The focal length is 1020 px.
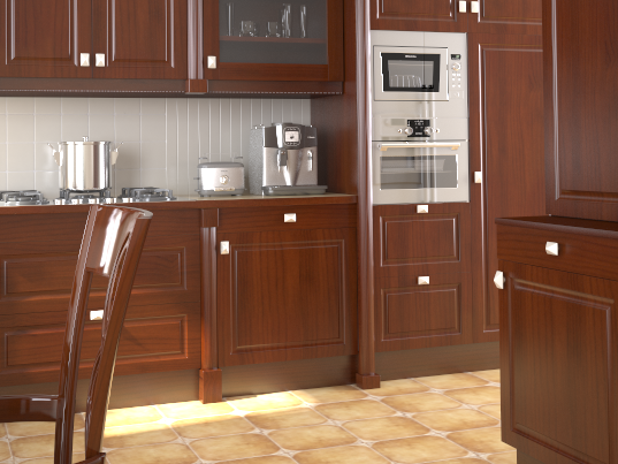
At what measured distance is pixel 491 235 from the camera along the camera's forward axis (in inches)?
182

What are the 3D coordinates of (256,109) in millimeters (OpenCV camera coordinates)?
(-251, -579, 4803)

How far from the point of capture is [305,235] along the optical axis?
4316 millimetres

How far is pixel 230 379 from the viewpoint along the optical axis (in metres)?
4.27

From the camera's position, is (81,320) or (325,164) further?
(325,164)

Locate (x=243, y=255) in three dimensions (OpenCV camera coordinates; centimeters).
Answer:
(-27, 9, 423)

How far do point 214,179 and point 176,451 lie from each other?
1.30m

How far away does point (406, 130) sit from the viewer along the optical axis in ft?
14.6

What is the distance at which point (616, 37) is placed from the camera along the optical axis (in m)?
2.73

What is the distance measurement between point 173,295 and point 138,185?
2.36 feet

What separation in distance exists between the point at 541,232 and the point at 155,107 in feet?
7.62

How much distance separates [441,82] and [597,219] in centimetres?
177

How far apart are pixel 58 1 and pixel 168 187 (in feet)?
3.41

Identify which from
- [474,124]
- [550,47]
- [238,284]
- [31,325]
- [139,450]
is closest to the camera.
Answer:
[550,47]

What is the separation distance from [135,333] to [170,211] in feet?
1.63

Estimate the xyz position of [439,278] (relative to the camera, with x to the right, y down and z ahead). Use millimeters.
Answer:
(578, 201, 4545)

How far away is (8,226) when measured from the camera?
3904 mm

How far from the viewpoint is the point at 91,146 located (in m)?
4.17

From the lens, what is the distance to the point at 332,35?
14.5 feet

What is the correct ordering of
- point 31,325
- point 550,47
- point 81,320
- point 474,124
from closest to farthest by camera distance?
point 81,320, point 550,47, point 31,325, point 474,124

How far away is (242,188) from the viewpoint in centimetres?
445

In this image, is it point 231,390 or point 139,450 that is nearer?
point 139,450
